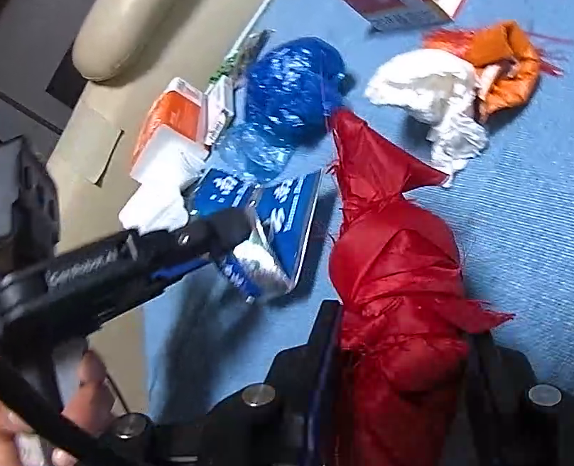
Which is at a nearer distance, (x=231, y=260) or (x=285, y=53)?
(x=231, y=260)

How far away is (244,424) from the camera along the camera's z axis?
0.251 ft

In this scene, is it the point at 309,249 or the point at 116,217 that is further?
the point at 116,217

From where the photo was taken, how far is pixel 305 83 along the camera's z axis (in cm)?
28.0

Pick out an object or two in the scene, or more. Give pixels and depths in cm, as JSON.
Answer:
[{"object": "red crumpled bag", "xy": [396, 280], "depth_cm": 11.3}, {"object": "orange wrapper", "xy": [506, 67], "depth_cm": 17.5}]

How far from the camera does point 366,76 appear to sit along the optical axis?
0.300 metres

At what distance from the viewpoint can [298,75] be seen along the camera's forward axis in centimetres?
27.9

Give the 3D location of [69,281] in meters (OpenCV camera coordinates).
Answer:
(-0.094, 0.022, 0.170)

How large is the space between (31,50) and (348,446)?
4704 millimetres

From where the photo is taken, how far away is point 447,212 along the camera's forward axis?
0.635 feet

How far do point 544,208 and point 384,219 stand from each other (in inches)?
3.12

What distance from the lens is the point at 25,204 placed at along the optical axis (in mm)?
206

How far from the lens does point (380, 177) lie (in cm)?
13.2

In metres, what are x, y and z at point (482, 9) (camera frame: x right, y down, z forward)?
(0.118, -0.142, 0.229)

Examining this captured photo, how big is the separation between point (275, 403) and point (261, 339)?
19.5 centimetres

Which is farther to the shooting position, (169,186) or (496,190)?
(169,186)

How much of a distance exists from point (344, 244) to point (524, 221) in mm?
85

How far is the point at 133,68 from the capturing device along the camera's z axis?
66.9cm
